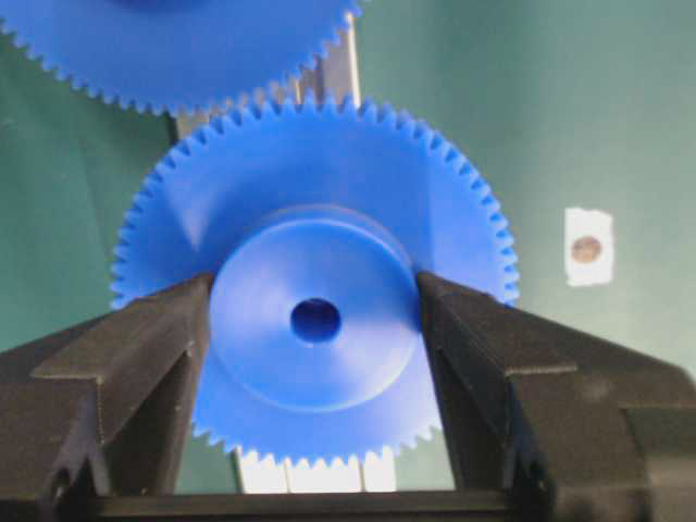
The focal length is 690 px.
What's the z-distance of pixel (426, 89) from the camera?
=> 9.8 inches
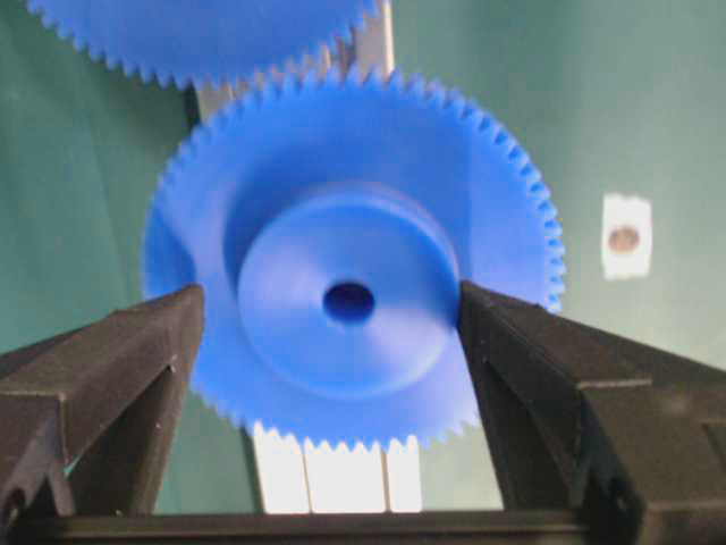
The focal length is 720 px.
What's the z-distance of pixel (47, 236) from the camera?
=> 10.8 inches
